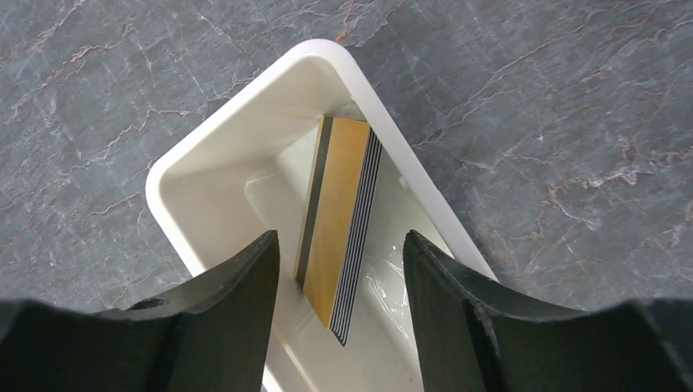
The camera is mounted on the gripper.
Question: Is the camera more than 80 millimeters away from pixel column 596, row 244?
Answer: yes

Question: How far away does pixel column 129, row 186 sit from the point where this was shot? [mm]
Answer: 219 millimeters

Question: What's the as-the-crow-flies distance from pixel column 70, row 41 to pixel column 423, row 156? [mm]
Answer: 229 millimeters

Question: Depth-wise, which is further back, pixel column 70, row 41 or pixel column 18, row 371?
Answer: pixel column 70, row 41

